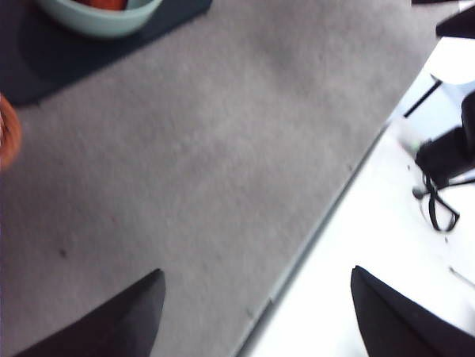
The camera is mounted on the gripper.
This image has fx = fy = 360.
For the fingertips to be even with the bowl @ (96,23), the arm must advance 0.218 m.
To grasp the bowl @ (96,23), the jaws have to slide left.
